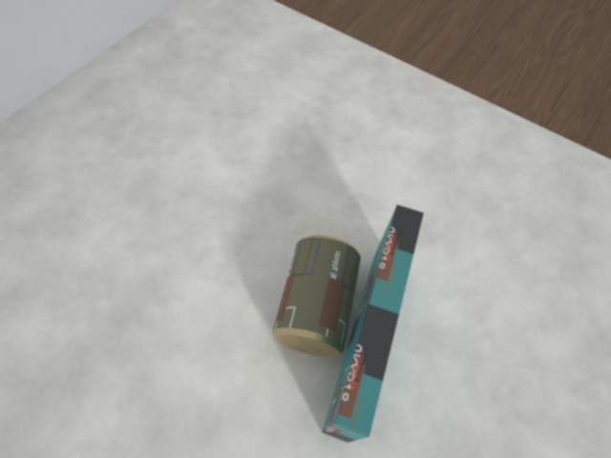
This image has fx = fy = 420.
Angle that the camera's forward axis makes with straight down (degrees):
29
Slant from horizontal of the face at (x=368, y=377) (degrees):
0
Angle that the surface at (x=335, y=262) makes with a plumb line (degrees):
74
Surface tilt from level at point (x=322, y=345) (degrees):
89
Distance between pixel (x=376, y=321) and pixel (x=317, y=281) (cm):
8.6
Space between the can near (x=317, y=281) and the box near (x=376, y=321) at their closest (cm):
0.4
